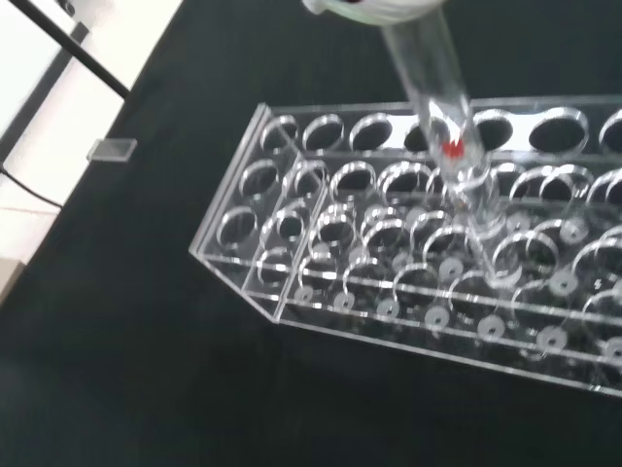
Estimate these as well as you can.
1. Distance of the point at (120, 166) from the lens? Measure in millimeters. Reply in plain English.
Somewhere near 445mm.
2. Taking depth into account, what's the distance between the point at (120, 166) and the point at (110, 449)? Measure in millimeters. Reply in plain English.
Best guess: 213mm.
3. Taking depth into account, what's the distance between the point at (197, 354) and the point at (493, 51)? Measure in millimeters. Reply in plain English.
233mm or so.
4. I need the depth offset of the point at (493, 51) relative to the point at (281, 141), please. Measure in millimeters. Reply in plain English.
65mm more distance.
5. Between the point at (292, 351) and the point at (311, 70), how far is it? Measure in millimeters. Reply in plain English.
That's roughly 198mm.
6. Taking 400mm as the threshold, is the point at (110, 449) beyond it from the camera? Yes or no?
No.
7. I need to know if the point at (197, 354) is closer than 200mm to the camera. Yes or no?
No.
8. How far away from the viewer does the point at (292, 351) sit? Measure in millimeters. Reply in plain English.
Roughly 293mm from the viewpoint.
